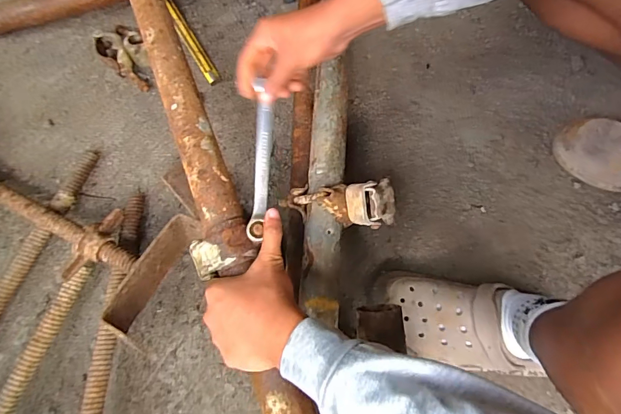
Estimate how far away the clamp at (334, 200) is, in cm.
46.8
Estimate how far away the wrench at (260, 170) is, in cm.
43.0
